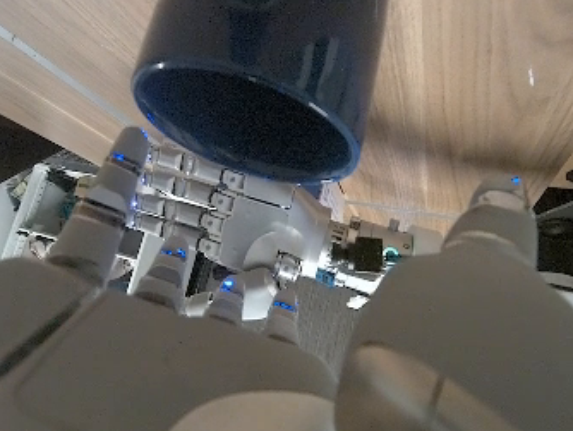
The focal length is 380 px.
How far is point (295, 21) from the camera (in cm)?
10.4
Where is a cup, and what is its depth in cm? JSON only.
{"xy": [263, 11], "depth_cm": 10.2}
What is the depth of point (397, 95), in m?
0.276
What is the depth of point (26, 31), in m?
0.324
